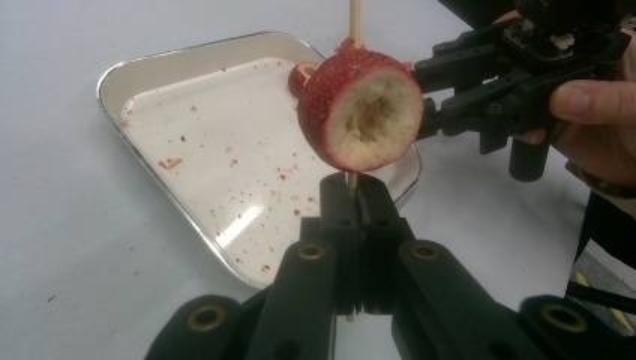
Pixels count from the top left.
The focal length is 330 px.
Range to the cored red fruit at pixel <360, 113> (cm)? Looks like 8.4 cm.
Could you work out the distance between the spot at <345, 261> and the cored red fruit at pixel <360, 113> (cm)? I'd say 3.8 cm.
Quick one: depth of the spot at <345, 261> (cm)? It's about 7.9 cm away.
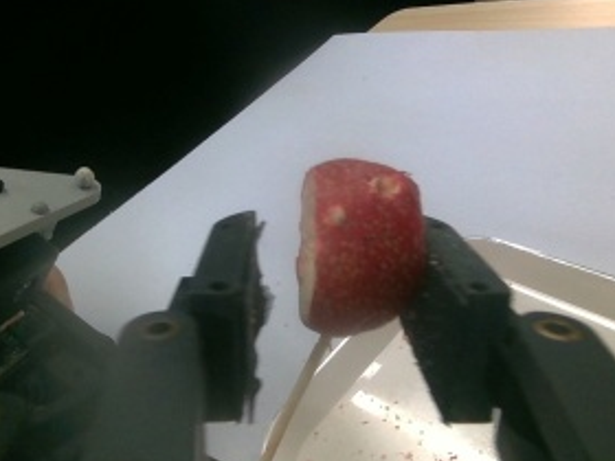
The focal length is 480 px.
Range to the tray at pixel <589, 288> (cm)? Looks like 19.8 cm.
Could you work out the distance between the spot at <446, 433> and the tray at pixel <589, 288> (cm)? I'd say 8.2 cm.
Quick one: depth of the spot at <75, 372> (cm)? It's about 15.1 cm away.
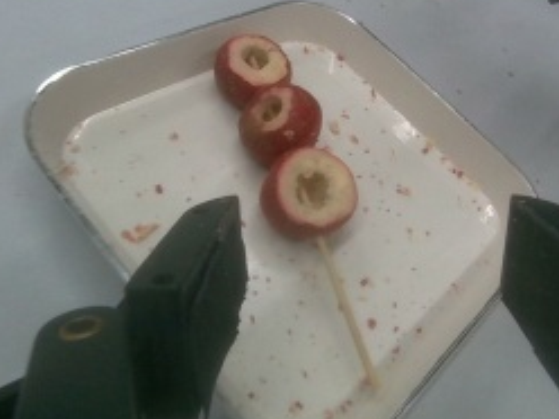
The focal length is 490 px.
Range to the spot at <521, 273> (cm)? Looks like 8.7 cm.
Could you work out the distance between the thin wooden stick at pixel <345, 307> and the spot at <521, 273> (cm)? I'd say 7.6 cm.
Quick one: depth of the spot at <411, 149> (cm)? It's about 21.0 cm away.
